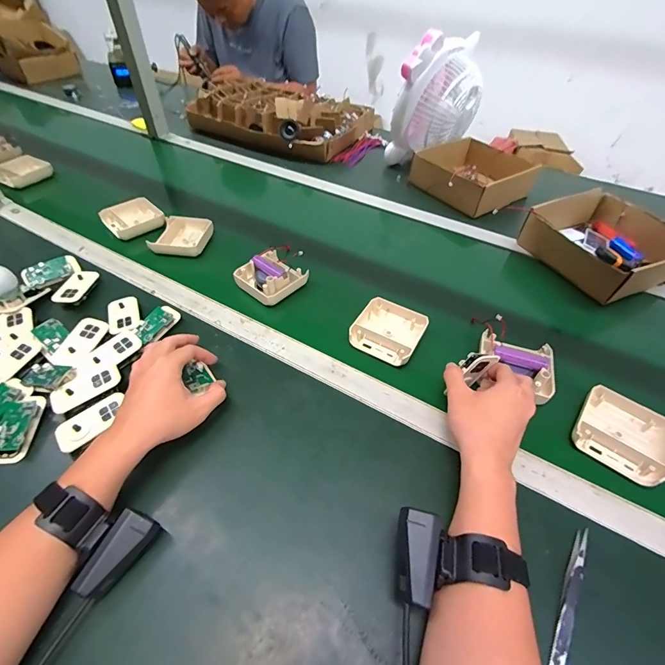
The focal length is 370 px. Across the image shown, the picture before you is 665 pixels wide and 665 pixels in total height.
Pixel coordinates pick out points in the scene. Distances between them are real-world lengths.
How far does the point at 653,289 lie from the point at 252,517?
2.396 ft

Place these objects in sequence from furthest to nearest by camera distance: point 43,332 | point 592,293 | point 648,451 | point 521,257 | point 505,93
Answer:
1. point 505,93
2. point 521,257
3. point 592,293
4. point 43,332
5. point 648,451

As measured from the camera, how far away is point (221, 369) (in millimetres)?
482

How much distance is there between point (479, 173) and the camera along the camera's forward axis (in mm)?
879

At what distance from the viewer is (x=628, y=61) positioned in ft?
5.273

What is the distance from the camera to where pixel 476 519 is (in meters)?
0.321

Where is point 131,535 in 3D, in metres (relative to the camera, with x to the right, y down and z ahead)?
(-0.178, 0.181, 0.327)

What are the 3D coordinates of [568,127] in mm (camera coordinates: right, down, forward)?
(1189, -1031, 1853)

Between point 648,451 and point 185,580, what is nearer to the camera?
point 185,580

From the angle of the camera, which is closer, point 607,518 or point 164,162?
point 607,518

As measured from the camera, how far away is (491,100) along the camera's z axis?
6.616 ft

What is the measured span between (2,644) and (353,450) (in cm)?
32.1

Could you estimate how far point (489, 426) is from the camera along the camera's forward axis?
0.365m

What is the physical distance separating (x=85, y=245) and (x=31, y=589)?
0.558 meters

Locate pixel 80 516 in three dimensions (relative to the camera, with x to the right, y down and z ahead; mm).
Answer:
(-216, 158, 315)

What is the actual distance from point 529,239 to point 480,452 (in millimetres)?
484

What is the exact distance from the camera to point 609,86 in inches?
66.25

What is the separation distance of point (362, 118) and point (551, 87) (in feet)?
4.700

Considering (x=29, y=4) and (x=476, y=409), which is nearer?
(x=476, y=409)

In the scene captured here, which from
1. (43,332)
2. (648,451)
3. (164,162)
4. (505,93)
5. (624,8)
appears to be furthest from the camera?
(505,93)

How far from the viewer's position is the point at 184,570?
34.1 centimetres

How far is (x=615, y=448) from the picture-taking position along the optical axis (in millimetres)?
417

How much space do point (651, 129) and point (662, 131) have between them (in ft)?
0.136
